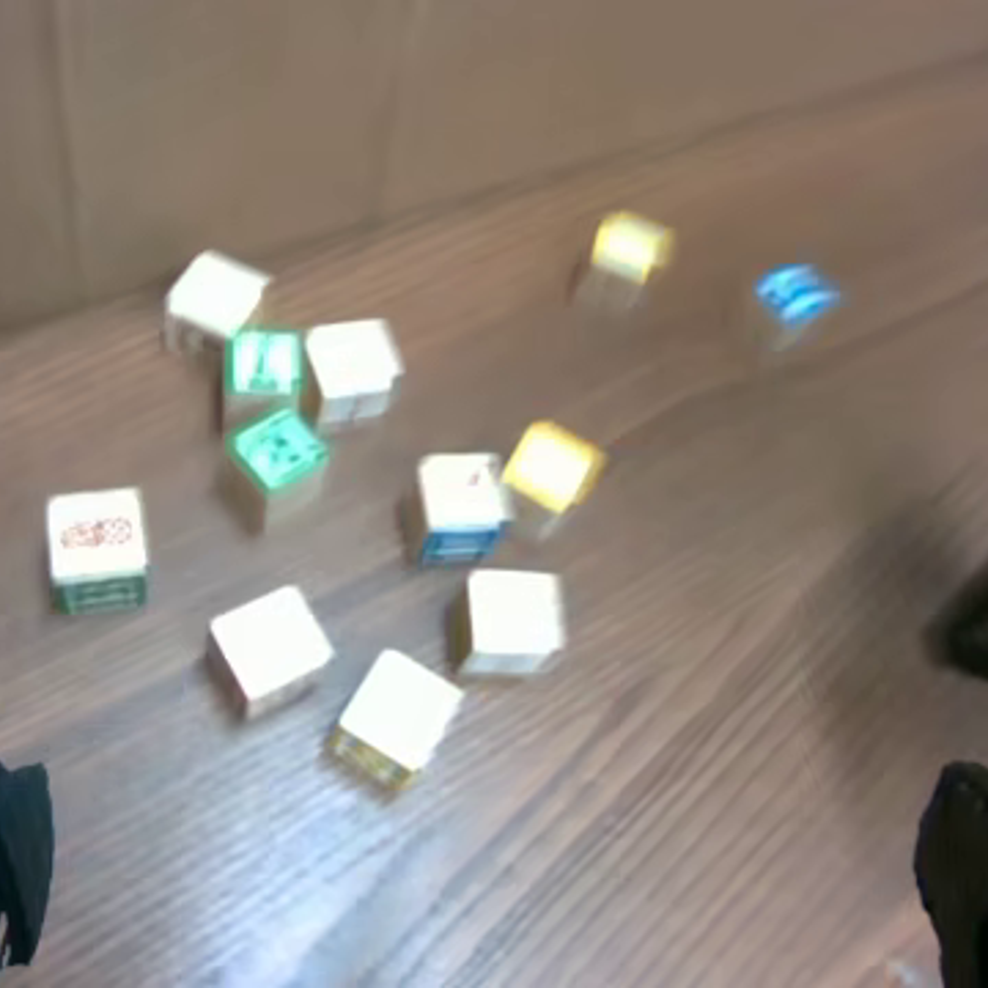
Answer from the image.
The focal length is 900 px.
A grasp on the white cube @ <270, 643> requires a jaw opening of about 1.4 in.
